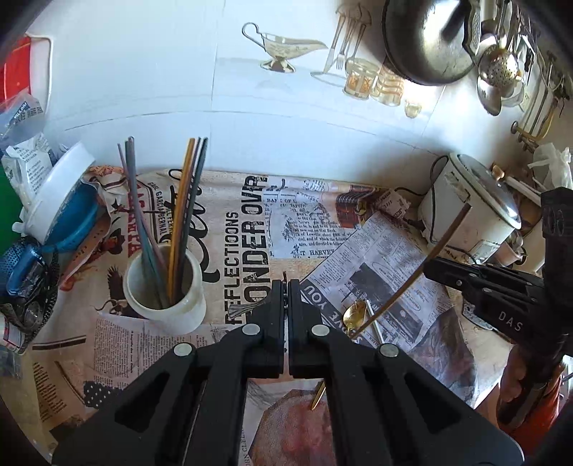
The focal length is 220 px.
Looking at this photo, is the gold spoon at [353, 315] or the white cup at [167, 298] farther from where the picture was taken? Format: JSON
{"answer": "gold spoon"}

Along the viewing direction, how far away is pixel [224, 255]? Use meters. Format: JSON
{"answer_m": 0.341}

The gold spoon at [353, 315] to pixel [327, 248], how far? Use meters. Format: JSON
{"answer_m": 0.134}

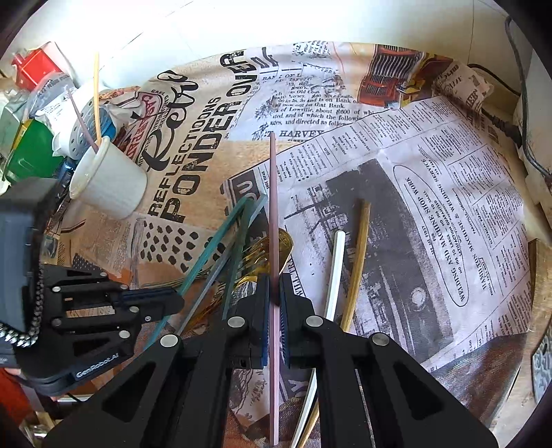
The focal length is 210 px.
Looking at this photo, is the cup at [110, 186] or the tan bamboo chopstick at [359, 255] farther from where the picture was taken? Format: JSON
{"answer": "cup"}

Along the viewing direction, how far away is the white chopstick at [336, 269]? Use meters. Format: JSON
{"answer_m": 0.144}

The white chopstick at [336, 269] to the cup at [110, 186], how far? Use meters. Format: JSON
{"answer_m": 0.261}

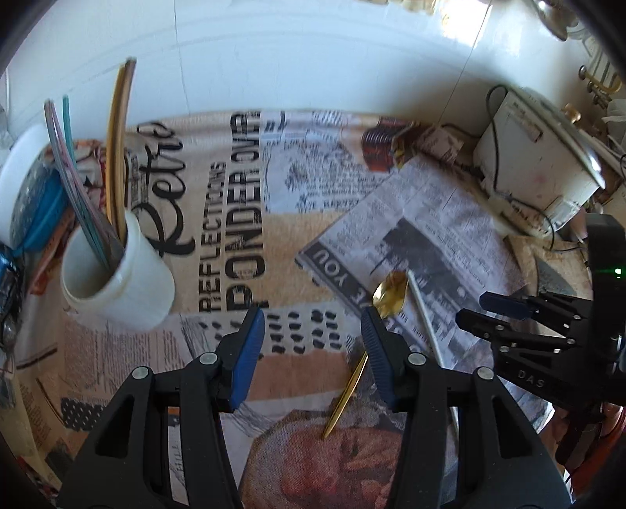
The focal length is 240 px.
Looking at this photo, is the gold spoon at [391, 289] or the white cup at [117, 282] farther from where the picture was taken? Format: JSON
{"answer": "gold spoon"}

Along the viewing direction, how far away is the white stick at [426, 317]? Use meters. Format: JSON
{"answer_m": 0.229}

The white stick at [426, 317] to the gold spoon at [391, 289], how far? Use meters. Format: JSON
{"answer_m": 0.052}

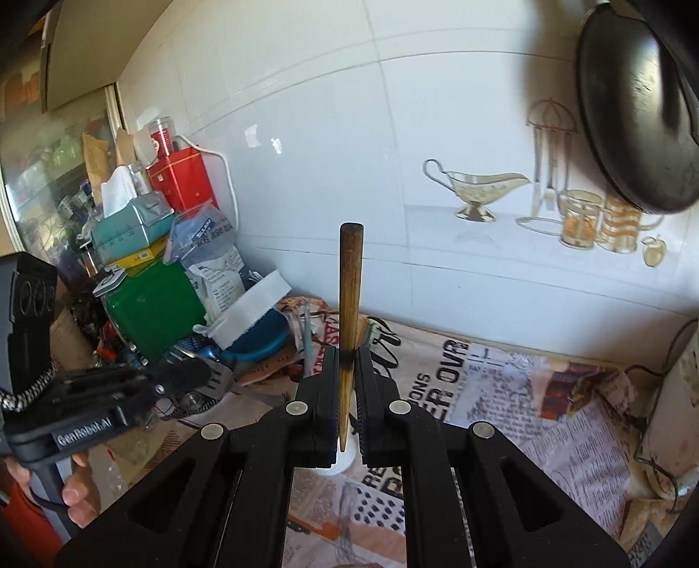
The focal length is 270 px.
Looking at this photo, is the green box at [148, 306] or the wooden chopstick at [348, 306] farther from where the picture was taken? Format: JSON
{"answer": "green box"}

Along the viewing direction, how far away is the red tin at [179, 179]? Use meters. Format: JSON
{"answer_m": 0.449}

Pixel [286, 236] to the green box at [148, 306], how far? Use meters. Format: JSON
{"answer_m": 0.307}

